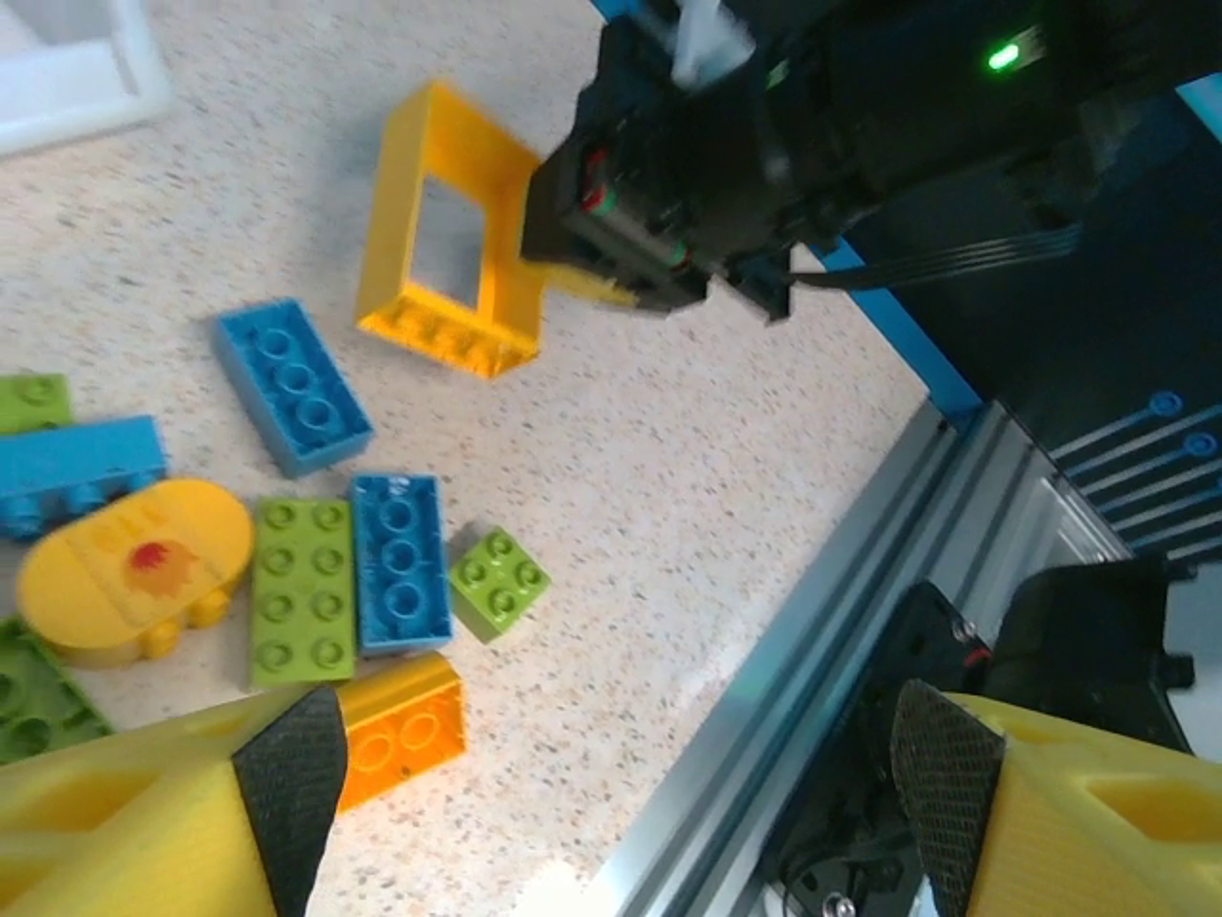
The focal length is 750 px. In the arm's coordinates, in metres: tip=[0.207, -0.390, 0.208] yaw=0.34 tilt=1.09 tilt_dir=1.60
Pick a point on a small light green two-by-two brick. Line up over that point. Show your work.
Small light green two-by-two brick: at (497, 579)
Spot straight below the gripper: (320, 828)
Gap right in the picture ≈ 0.044 m
Gap up in the picture ≈ 0.087 m
Picture right, in the arm's axes = (cos(yaw), sin(yaw)) = (cos(0.34), sin(0.34)) = (0.943, 0.333)
Picture up, in the arm's axes = (-sin(yaw), cos(yaw)) = (-0.333, 0.943)
Move = gap right × picture right + gap up × picture up = 0.044 × (0.943, 0.333) + 0.087 × (-0.333, 0.943) = (0.013, 0.097) m
New position = tip + move = (0.207, -0.390) + (0.013, 0.097) = (0.220, -0.293) m
Distance to move = √(0.013² + 0.097²) = 0.098 m
Lined up before the move (within 0.02 m)? 0.098 ≥ 0.02, so no
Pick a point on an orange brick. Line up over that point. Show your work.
Orange brick: at (401, 723)
Spot straight below the gripper: (320, 828)
Gap right in the picture ≈ 0.013 m
Gap up in the picture ≈ 0.029 m
Picture right, in the arm's axes = (cos(yaw), sin(yaw)) = (cos(0.34), sin(0.34)) = (0.943, 0.333)
Picture up, in the arm's axes = (-sin(yaw), cos(yaw)) = (-0.333, 0.943)
Move = gap right × picture right + gap up × picture up = 0.013 × (0.943, 0.333) + 0.029 × (-0.333, 0.943) = (0.003, 0.032) m
New position = tip + move = (0.207, -0.390) + (0.003, 0.032) = (0.210, -0.358) m
Distance to move = √(0.003² + 0.032²) = 0.032 m
Lined up before the move (within 0.02 m)? 0.032 ≥ 0.02, so no
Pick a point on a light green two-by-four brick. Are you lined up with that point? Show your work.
Light green two-by-four brick: at (302, 587)
Spot straight below the gripper: (320, 828)
Gap right in the picture ≈ -0.025 m
Gap up in the picture ≈ 0.071 m
Picture right, in the arm's axes = (cos(yaw), sin(yaw)) = (cos(0.34), sin(0.34)) = (0.943, 0.333)
Picture up, in the arm's axes = (-sin(yaw), cos(yaw)) = (-0.333, 0.943)
Move = gap right × picture right + gap up × picture up = -0.025 × (0.943, 0.333) + 0.071 × (-0.333, 0.943) = (-0.047, 0.059) m
New position = tip + move = (0.207, -0.390) + (-0.047, 0.059) = (0.160, -0.331) m
Distance to move = √((-0.047)² + 0.059²) = 0.075 m
Lined up (within 0.02 m)? 0.075 ≥ 0.02, so no
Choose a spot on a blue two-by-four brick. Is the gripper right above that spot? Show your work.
Blue two-by-four brick: at (398, 558)
Spot straight below the gripper: (320, 828)
Gap right in the picture ≈ 0.006 m
Gap up in the picture ≈ 0.089 m
Picture right, in the arm's axes = (cos(yaw), sin(yaw)) = (cos(0.34), sin(0.34)) = (0.943, 0.333)
Picture up, in the arm's axes = (-sin(yaw), cos(yaw)) = (-0.333, 0.943)
Move = gap right × picture right + gap up × picture up = 0.006 × (0.943, 0.333) + 0.089 × (-0.333, 0.943) = (-0.024, 0.086) m
New position = tip + move = (0.207, -0.390) + (-0.024, 0.086) = (0.183, -0.304) m
Distance to move = √((-0.024)² + 0.086²) = 0.089 m
Lined up (within 0.02 m)? 0.089 ≥ 0.02, so no
